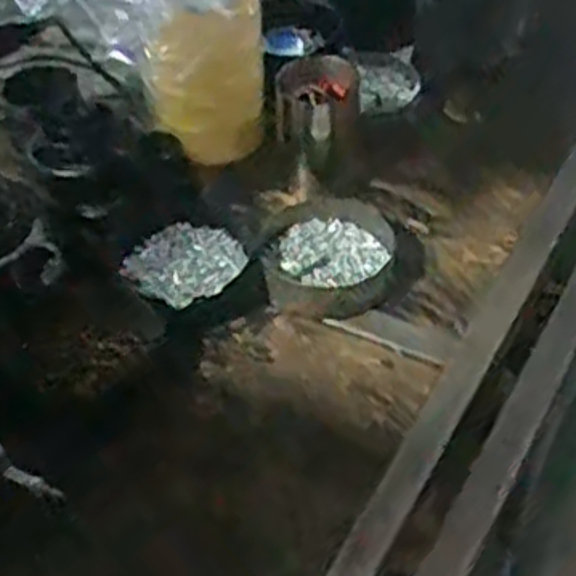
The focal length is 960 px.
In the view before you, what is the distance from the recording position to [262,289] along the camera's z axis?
3.262 ft

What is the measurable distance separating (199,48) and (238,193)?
16.7cm

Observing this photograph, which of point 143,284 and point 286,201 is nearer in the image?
point 143,284

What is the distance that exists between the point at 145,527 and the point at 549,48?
884 mm

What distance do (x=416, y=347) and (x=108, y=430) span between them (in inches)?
12.31

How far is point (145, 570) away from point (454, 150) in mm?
644

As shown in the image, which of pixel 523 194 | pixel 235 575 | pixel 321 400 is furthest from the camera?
pixel 523 194

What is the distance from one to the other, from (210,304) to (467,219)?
322 millimetres

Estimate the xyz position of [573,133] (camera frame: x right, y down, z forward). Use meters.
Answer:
(0.389, -0.208, 1.337)

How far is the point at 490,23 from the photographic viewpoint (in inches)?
53.79

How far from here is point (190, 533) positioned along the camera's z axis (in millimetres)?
818

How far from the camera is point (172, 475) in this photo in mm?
853

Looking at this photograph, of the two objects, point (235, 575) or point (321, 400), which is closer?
point (235, 575)

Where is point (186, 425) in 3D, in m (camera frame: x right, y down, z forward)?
(-0.094, 0.128, 0.885)

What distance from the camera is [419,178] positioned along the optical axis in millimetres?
1123

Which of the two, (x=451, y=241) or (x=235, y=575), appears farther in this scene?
(x=451, y=241)

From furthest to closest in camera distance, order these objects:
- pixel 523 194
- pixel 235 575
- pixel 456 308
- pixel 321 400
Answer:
pixel 523 194 > pixel 456 308 > pixel 321 400 > pixel 235 575

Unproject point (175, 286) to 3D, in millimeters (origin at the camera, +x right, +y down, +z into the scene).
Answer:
(-115, -1, 990)

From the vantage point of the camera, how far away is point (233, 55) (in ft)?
3.613

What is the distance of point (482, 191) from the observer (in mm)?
1138

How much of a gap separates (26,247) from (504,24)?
0.741 metres

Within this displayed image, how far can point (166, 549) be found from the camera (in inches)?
31.88

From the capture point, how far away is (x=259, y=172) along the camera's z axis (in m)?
1.148
